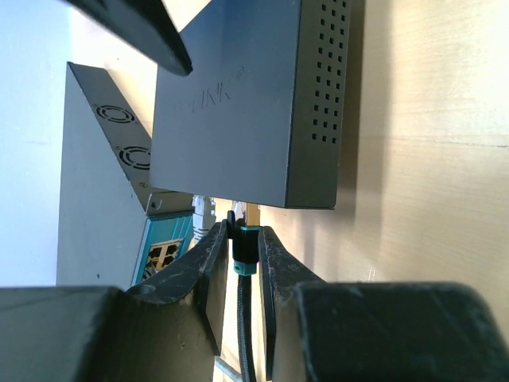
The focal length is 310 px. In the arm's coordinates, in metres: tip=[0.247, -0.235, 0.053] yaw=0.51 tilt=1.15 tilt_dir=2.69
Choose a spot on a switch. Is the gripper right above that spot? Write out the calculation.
Switch: at (239, 112)
Going straight down, the gripper lands at: (295, 223)
Error right in the image ≈ 0.015 m, after correcting for the viewing angle (in raw pixels, the point is left of the landing spot)
Error up in the image ≈ 0.051 m
Image right, in the arm's axes = (cos(yaw), sin(yaw)) = (cos(0.51), sin(0.51)) = (0.873, 0.488)
Image up, in the arm's axes = (-sin(yaw), cos(yaw)) = (-0.488, 0.873)
Move = error right × image right + error up × image up = 0.015 × (0.873, 0.488) + 0.051 × (-0.488, 0.873) = (-0.012, 0.052) m
Target = tip + move = (0.247, -0.235) + (-0.012, 0.052) = (0.235, -0.183) m
Distance to move = √((-0.012)² + 0.052²) = 0.053 m
Lined up (within 0.02 m)? 0.053 ≥ 0.02, so no
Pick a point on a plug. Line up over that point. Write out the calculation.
Plug: at (245, 260)
Going straight down, the gripper lands at: (295, 223)
Error right in the image ≈ 0.019 m, after correcting for the viewing angle (in raw pixels, the point is left of the landing spot)
Error up in the image ≈ -0.009 m
Image right, in the arm's axes = (cos(yaw), sin(yaw)) = (cos(0.51), sin(0.51)) = (0.873, 0.488)
Image up, in the arm's axes = (-sin(yaw), cos(yaw)) = (-0.488, 0.873)
Move = error right × image right + error up × image up = 0.019 × (0.873, 0.488) + (-0.009) × (-0.488, 0.873) = (0.021, 0.001) m
Target = tip + move = (0.247, -0.235) + (0.021, 0.001) = (0.268, -0.234) m
Distance to move = √(0.021² + 0.001²) = 0.021 m
Lined up before moving (within 0.02 m)? 0.021 ≥ 0.02, so no
